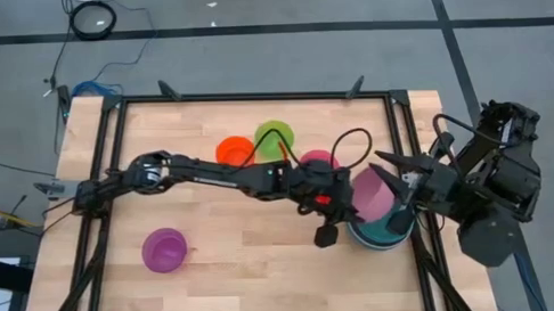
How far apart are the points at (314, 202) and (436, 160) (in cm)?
27.5
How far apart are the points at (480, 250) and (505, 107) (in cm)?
33.7
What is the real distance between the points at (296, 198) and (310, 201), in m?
0.030
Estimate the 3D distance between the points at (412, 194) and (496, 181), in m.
0.117
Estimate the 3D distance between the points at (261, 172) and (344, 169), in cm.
20.5
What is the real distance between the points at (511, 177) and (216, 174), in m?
0.499
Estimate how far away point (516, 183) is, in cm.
51.8
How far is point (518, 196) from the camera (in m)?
0.522
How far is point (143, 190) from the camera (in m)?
0.745
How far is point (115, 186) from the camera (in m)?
0.826
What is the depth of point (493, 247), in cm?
47.9
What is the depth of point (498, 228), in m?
0.474
